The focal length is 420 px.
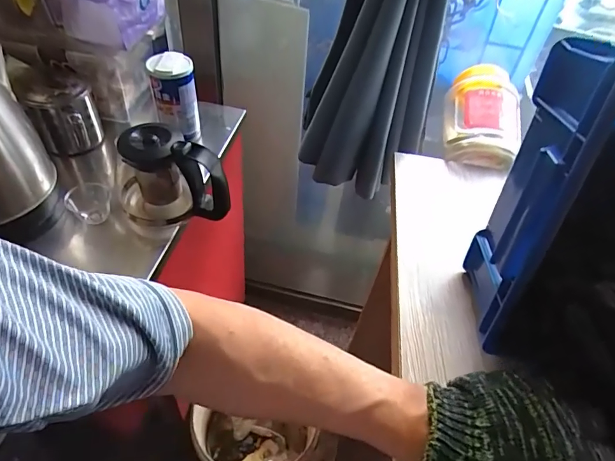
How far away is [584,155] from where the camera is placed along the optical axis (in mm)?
287

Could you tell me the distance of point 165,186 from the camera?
541mm

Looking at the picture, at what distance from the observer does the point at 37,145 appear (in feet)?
1.651

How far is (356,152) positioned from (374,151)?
0.099 feet

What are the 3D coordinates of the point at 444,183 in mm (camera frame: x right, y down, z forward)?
(198, -68, 610)

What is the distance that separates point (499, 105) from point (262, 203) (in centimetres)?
88.4

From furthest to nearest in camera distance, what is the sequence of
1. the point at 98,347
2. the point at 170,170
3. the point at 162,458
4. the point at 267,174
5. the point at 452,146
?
the point at 267,174, the point at 162,458, the point at 452,146, the point at 170,170, the point at 98,347

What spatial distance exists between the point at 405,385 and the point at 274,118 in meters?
0.864

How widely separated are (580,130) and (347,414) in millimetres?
267

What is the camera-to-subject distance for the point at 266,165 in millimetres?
1266

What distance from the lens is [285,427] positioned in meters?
0.997

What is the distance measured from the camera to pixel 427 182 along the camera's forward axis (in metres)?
0.609

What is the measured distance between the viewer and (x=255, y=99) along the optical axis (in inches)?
39.94

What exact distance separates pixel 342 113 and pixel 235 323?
0.395m

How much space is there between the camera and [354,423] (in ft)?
1.079

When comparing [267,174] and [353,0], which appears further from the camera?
[267,174]

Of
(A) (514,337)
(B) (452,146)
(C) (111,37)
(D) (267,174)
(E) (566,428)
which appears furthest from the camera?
(D) (267,174)

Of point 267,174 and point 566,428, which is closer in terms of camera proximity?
point 566,428

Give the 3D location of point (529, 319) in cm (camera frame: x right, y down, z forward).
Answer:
(19.4, 7.8, 36.8)

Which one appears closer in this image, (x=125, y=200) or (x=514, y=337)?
(x=514, y=337)

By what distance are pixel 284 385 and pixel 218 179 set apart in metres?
0.282

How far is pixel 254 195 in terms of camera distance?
4.477 feet

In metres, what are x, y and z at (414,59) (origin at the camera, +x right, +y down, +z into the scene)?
(0.147, -0.236, 0.580)
